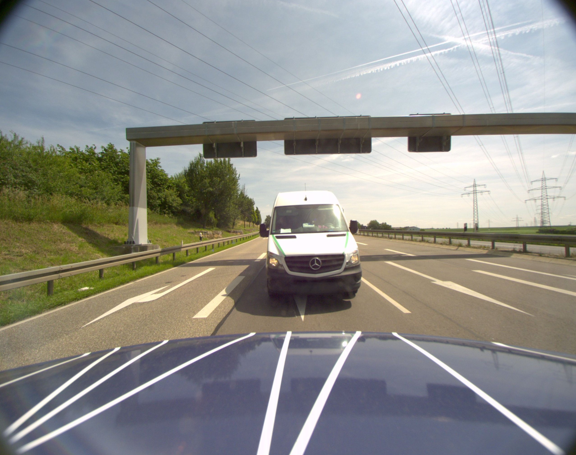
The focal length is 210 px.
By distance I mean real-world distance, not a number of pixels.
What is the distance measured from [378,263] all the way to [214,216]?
71.8 ft

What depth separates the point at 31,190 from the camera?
29.7 ft

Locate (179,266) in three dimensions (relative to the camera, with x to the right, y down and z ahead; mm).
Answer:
(-4862, 1750, 9212)

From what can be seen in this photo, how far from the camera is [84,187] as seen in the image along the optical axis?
12.0 metres

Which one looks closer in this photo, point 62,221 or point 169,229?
point 62,221

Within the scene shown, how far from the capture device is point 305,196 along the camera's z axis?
5584 millimetres

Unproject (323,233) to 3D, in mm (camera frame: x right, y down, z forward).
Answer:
(831, 146, 4763)

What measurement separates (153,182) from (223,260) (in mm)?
12804

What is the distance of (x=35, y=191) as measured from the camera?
9419 millimetres

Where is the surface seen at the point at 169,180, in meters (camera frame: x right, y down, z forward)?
(-11.27, -4.46, 19.59)

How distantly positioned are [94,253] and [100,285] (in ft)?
11.6

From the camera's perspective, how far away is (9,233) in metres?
7.25

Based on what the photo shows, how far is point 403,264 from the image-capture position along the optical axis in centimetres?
826

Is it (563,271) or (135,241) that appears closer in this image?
(563,271)

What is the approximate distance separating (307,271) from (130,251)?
9670 mm

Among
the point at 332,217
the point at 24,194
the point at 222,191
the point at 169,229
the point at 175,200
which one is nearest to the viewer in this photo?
the point at 332,217

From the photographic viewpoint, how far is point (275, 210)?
522 centimetres

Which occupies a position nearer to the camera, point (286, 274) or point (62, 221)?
point (286, 274)

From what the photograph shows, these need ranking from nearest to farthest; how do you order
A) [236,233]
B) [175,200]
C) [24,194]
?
1. [24,194]
2. [175,200]
3. [236,233]

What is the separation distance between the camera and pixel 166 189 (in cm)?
1993

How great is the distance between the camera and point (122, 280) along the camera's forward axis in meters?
6.82

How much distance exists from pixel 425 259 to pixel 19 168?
1864 centimetres

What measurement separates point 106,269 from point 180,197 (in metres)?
17.4
